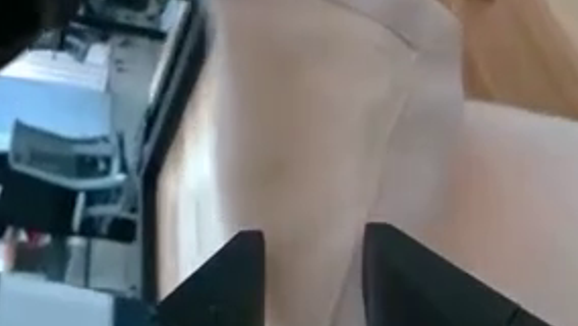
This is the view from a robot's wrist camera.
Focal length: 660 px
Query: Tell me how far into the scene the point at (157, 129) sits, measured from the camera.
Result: 75.3 cm.
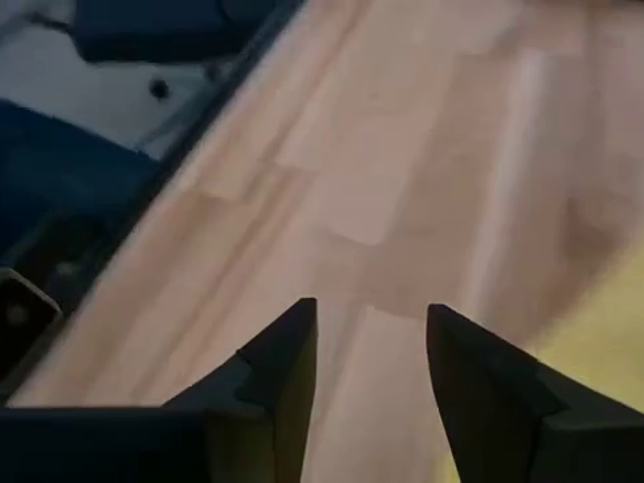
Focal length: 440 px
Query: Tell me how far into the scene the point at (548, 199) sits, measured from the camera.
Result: 24.2 cm.
